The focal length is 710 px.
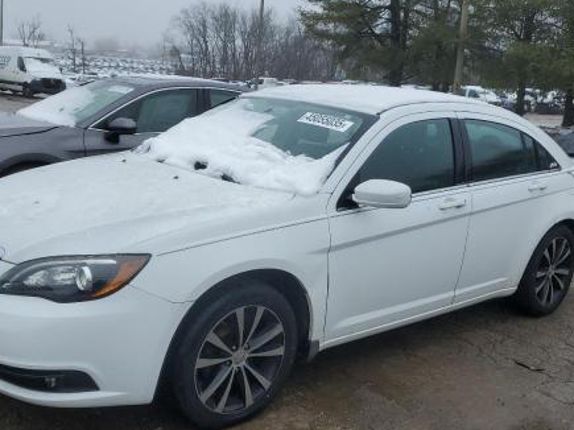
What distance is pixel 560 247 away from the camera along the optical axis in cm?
520

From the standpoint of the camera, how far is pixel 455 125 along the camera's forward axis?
14.4 ft

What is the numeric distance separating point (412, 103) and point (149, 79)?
130 inches

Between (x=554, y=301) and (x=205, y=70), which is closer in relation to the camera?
(x=554, y=301)

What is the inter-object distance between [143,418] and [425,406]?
1.49 meters

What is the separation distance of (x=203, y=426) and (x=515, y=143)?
2.90 m

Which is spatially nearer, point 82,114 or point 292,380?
point 292,380

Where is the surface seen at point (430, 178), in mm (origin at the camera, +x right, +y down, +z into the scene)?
(838, -210, 4166)

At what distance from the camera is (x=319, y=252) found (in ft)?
11.4

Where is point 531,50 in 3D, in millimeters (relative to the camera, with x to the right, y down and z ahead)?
(7456, -5009, 22136)

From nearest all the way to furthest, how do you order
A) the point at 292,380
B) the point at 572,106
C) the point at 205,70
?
1. the point at 292,380
2. the point at 572,106
3. the point at 205,70

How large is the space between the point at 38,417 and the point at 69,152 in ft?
10.2

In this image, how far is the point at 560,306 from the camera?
5.62m

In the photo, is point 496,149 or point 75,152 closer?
point 496,149

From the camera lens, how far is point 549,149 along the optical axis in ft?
16.8

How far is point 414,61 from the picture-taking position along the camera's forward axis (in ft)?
98.7

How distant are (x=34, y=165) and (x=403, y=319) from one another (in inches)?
136

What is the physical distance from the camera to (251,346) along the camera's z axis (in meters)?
3.31

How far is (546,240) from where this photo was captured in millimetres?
5001

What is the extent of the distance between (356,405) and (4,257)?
1.92 m

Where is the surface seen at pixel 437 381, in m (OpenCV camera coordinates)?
(0.87, 0.97, 4.08)

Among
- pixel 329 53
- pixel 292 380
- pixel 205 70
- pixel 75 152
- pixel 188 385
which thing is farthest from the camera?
pixel 205 70

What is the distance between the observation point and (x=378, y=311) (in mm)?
3892
